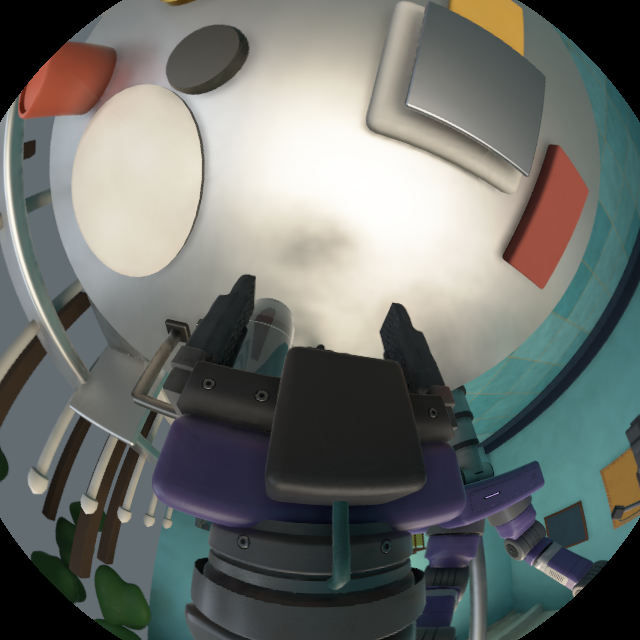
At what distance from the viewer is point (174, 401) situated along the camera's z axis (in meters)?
0.072

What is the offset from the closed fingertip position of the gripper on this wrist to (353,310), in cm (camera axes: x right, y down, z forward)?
(3.9, -0.1, 11.5)

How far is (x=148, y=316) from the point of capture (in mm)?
291

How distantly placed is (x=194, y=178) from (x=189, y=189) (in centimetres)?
1.3

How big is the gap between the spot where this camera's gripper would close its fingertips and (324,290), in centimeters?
10.2

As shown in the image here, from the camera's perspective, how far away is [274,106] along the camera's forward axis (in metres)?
0.138

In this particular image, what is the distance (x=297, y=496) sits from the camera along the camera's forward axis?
0.033 meters

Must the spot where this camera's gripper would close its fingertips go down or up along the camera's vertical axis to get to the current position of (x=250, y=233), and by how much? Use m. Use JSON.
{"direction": "up", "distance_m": 0.080}

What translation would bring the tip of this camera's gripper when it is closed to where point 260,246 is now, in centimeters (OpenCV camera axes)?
(-6.5, -6.8, 6.9)

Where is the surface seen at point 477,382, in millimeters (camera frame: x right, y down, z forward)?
(1362, 541, 1583)

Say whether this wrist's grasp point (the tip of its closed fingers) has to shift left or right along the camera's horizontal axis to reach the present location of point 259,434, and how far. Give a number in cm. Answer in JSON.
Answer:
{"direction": "left", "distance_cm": 1.8}

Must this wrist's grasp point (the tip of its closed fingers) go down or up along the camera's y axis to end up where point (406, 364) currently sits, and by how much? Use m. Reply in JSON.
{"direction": "down", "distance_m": 0.035}

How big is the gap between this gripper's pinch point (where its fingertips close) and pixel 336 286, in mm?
101

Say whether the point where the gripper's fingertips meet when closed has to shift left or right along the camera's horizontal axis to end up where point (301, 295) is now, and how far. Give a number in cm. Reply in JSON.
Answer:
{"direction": "left", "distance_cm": 2.3}

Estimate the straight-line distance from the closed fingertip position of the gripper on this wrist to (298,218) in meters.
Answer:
0.105

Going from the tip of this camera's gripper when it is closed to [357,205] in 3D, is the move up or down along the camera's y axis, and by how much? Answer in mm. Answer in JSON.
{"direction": "up", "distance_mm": 100}

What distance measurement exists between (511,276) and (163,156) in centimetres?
43.8

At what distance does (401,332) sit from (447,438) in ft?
0.237

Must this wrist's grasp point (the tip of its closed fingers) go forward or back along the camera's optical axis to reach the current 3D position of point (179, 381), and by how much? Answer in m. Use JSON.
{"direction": "back", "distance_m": 0.086}

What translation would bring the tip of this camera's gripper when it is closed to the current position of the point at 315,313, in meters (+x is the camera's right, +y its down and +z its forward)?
(-0.007, 0.003, 0.120)
